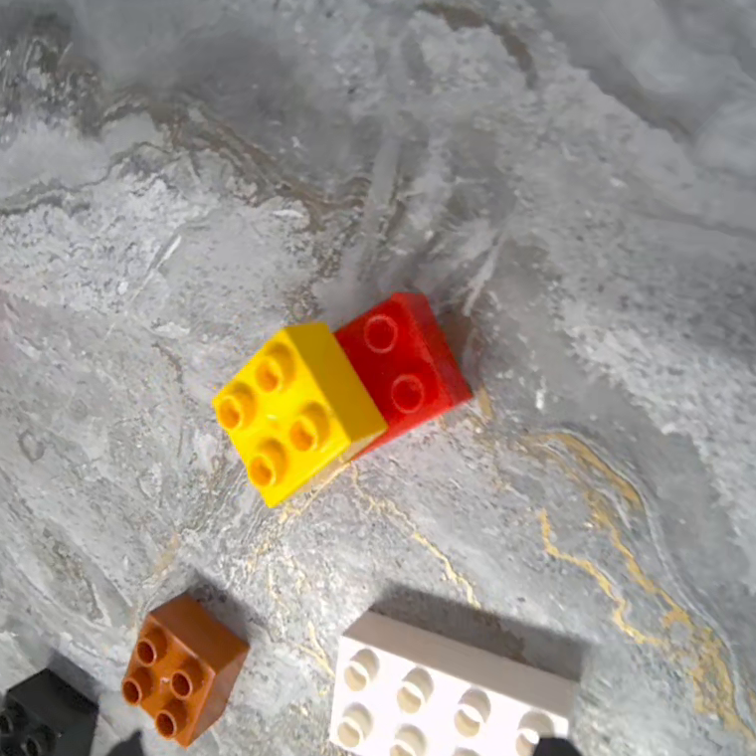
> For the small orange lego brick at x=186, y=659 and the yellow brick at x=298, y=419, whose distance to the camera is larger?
the small orange lego brick
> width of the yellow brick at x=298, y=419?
36 mm
